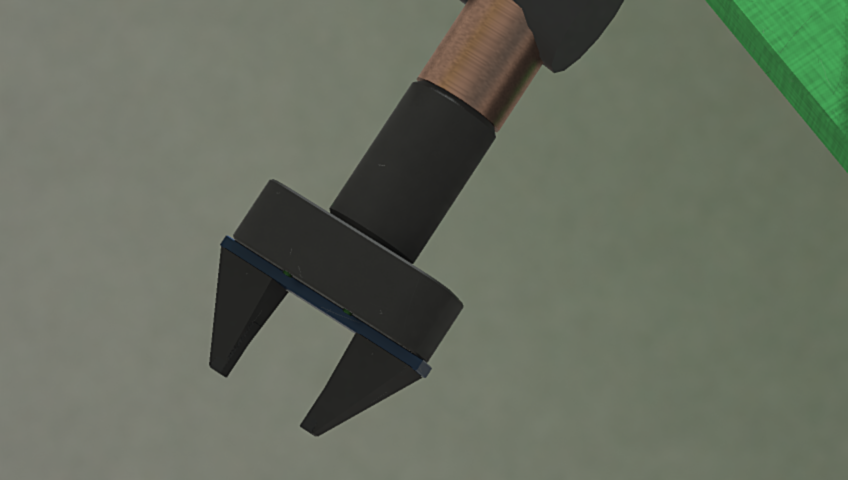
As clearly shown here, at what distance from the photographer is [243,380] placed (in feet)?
7.029

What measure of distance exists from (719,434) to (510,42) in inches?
41.09

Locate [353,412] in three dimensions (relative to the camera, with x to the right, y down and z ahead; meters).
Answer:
(-0.032, 0.079, 1.131)

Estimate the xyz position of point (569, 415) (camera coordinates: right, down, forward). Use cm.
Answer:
(12.5, 15.0, 212.9)

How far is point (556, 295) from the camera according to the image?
2.169 metres

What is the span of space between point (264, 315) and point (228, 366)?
0.097 ft

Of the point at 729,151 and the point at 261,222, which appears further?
the point at 729,151

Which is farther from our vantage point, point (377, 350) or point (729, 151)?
point (729, 151)

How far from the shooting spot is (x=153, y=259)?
2.183 meters

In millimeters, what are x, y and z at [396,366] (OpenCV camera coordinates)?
(-12, 57, 1115)

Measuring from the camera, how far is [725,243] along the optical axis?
2.185 meters

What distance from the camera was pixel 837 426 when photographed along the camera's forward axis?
2124 mm

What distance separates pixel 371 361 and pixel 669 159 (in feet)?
3.704

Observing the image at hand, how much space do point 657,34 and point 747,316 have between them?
0.280 m

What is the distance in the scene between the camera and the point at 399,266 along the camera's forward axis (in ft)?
3.649

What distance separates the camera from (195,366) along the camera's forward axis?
2.147 metres

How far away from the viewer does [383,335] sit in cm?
112.4

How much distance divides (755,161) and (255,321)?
3.722ft

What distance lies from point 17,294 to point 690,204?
597mm

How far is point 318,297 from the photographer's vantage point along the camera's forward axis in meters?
1.134
